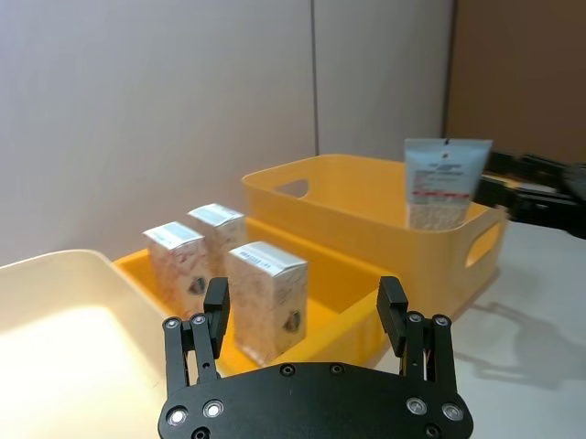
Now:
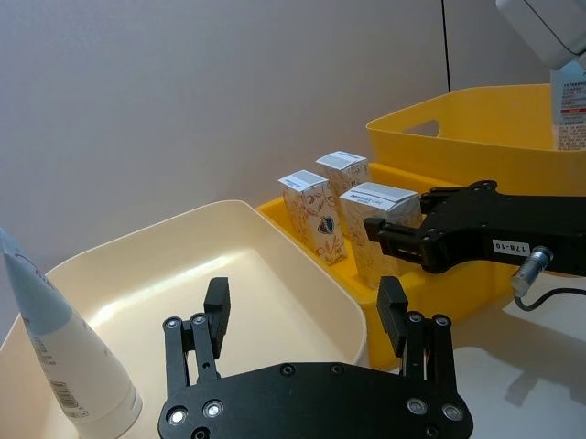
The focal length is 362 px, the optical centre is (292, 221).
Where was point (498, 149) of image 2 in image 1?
[366, 222]
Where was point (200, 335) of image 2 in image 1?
on the gripper
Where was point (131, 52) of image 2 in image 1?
out of view
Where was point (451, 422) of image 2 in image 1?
on the gripper
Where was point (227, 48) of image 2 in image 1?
[93, 77]
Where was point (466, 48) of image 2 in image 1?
[333, 119]
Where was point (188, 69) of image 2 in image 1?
[38, 90]
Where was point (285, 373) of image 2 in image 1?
on the gripper
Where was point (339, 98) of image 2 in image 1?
[216, 148]
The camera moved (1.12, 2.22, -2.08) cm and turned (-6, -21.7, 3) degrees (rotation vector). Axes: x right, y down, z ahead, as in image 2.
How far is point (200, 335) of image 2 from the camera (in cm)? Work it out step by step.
In image 1: it moves with the camera, so can't triangulate
Depth by eye ≈ 14.9 cm
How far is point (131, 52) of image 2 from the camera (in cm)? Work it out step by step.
In image 1: out of view, so can't triangulate
Depth by eye ≈ 39.0 cm
